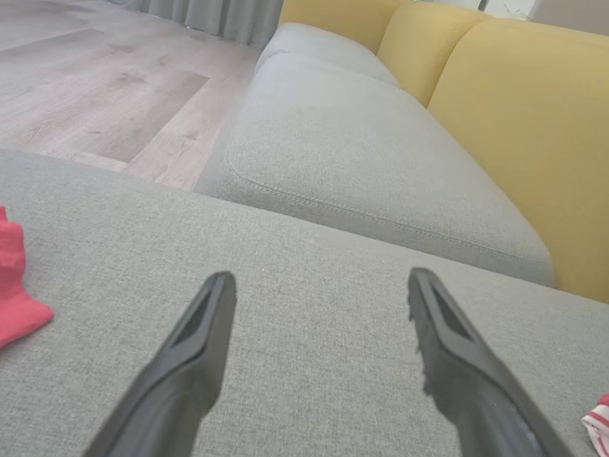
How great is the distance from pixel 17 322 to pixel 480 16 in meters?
1.678

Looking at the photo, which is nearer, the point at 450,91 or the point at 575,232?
the point at 575,232

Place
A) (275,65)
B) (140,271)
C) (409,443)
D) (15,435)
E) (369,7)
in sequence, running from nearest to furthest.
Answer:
(15,435), (409,443), (140,271), (275,65), (369,7)

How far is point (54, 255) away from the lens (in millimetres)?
287

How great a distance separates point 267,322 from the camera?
28.1cm

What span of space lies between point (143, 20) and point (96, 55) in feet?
4.270

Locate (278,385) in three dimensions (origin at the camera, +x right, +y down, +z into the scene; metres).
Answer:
(-0.014, 0.087, 0.240)

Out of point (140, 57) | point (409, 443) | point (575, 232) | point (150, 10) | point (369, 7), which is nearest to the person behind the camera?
point (409, 443)

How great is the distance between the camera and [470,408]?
72mm

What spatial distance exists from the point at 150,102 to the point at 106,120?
0.291 m

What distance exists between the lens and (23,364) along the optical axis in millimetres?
212

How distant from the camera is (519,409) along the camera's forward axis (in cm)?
6.5

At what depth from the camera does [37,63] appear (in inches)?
67.59

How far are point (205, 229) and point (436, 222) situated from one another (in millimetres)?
368

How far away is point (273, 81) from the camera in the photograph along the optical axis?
1030mm

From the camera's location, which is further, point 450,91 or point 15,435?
point 450,91

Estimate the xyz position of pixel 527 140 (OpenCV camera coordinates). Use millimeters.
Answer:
(472, -187, 916)

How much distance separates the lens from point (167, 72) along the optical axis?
215.6 centimetres

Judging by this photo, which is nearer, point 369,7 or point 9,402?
point 9,402

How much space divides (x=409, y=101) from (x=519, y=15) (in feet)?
2.735

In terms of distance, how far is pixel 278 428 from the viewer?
0.218 metres

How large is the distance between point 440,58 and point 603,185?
3.480 feet

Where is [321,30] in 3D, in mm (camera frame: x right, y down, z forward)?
(101, -1119, 2508)
